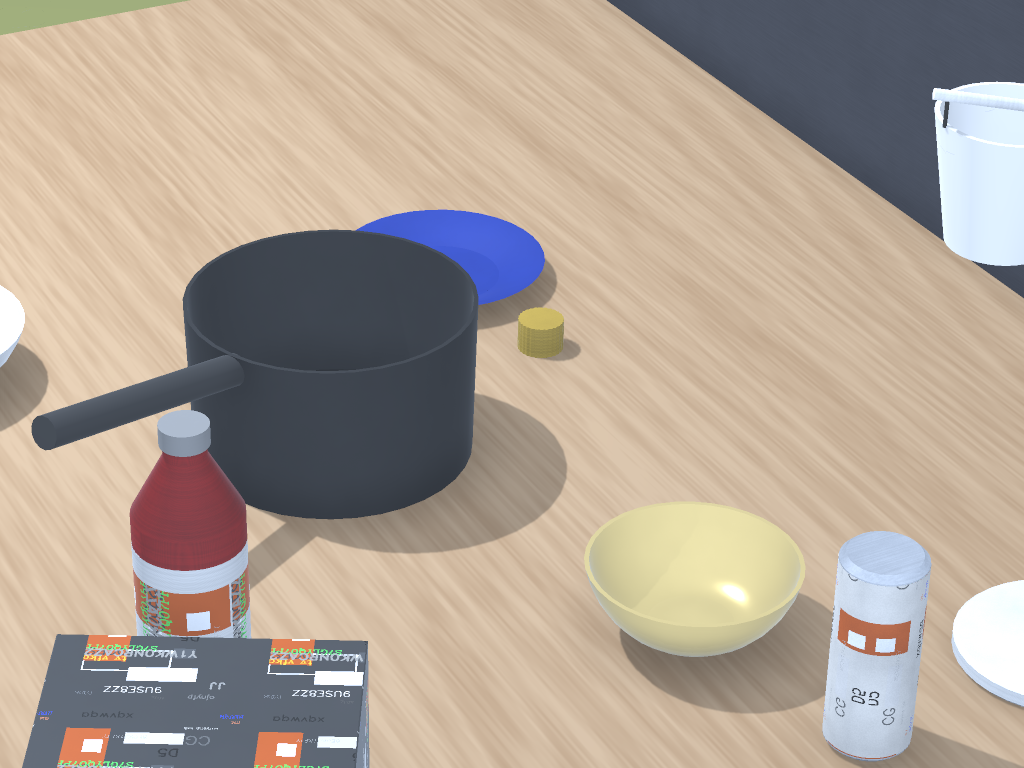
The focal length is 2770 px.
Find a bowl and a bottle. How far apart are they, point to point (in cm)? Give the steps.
Bowl: at (694, 576), depth: about 178.4 cm
Bottle: at (189, 540), depth: about 158.3 cm
Gap in the image plane: about 30.4 cm
Depth gap = 178.4 - 158.3 = 20.1 cm
Straight-line distance = sqrt(gap in the image plane^2 + depth gap^2) = sqrt(30.4^2 + 20.1^2) = 36.4 cm
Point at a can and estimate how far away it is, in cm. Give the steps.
Position in the image: (876, 645)
Edge pixels: (830, 641), (921, 650)
Size in pixels = sqrt((921 - 830)^2 + (650 - 641)^2) = 91 px
True size: about 5.3 cm
Distance from the camera = focal length * true size / size in pixels = 2770 * 5.3 / 91 = 161.3 cm
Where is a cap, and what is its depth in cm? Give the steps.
Position in the image: (540, 332)
Edge pixels: (541, 307), (541, 357)
Size in pixels = 357 - 307 = 50 px
True size: about 3.9 cm
Distance from the camera = focal length * true size / size in pixels = 2770 * 3.9 / 50 = 216.1 cm
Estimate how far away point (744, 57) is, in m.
2.416
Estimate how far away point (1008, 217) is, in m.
1.554
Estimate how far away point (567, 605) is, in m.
1.770
